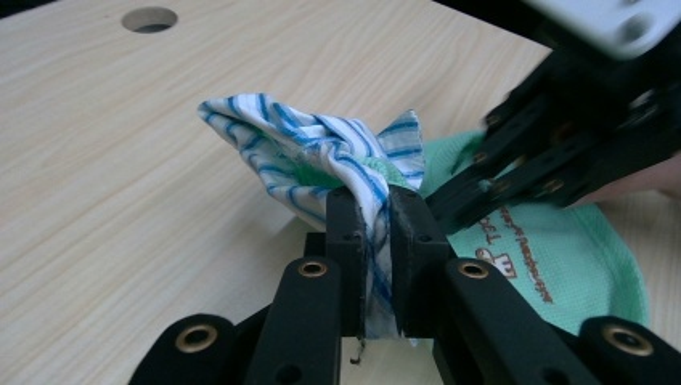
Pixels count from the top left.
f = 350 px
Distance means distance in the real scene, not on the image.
Operator: What's the straight distance from the spot at pixel [400, 364] over to the spot at pixel [286, 254]? A rough figure will do.
Robot: roughly 3 in
Operator: Is the distance from the camera to the spot at pixel [286, 254] smaller than the distance from the camera to the spot at pixel [418, 225]?
Robot: no
Operator: So how far away from us is the spot at pixel [598, 143] in this picture? A rough figure will do.
Robot: roughly 6 in
Operator: What depth would a depth sensor at the camera report for the spot at pixel [304, 71]? A rough figure will do.
Robot: roughly 12 in
Operator: If I drew a straight line from the spot at pixel [304, 71] to the spot at pixel [281, 85], how long would it be? A rough figure will do.
Robot: roughly 1 in
Operator: The spot at pixel [400, 364] — depth? A rough figure will do.
Robot: roughly 7 in
Operator: Which is at less depth: the spot at pixel [281, 85] or the spot at pixel [68, 283]?
Robot: the spot at pixel [68, 283]
Operator: How far off is the spot at pixel [598, 143] from the spot at pixel [418, 225]? A rough figure will do.
Robot: roughly 5 in
